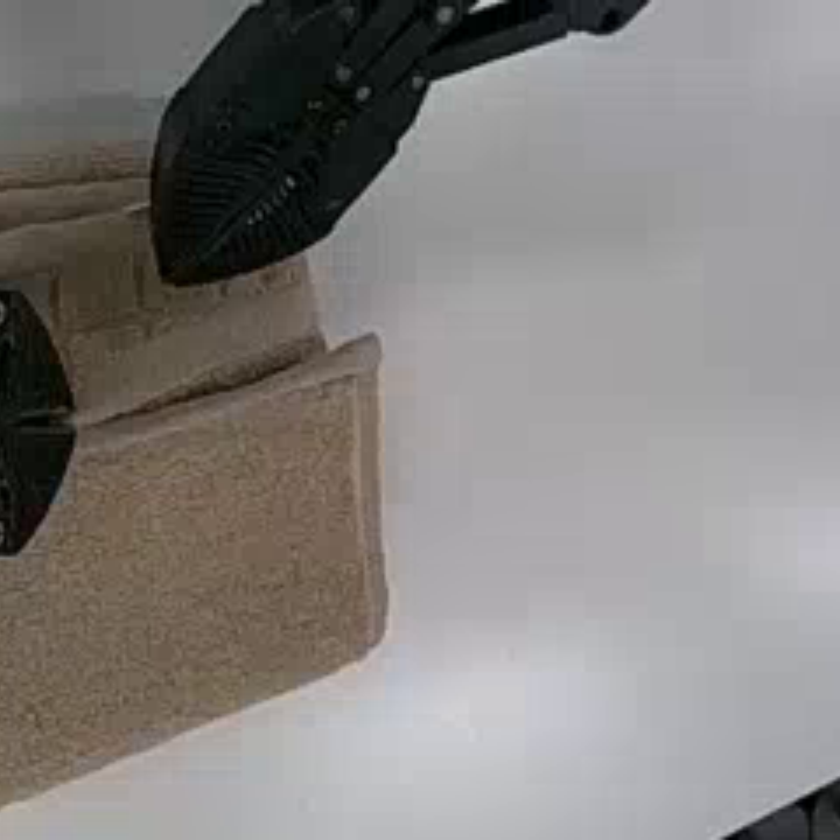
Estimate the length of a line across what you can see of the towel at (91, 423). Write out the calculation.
Real size: about 22.1 cm
Opposite edges: (64, 152), (124, 755)
Size in the image = sqrt((124 - 64)^2 + (755 - 152)^2) = 606 px
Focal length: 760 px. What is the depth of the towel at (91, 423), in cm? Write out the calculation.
Distance = focal length * real size / size in the image = 760 * 22.1 / 606 = 27.7 cm
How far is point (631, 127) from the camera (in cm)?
38.1
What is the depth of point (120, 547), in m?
0.272
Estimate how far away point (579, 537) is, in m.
0.400
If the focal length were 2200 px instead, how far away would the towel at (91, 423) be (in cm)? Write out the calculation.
Distance = focal length * real size / size in the image = 2200 * 22.1 / 606 = 80.2 cm
